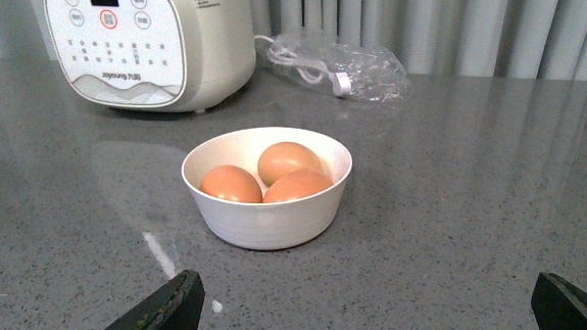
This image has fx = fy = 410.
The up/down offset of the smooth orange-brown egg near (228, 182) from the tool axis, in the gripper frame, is 0.059 m down.
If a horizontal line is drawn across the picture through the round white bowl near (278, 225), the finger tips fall below it.
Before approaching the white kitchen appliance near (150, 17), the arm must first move 0.186 m left and 0.018 m up.
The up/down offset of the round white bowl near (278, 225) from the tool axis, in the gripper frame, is 0.075 m down.
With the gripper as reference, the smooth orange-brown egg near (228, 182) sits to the left.
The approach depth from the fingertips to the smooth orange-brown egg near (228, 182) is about 0.160 m.
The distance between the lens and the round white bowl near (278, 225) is 0.252 m.
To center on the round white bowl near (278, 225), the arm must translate left.
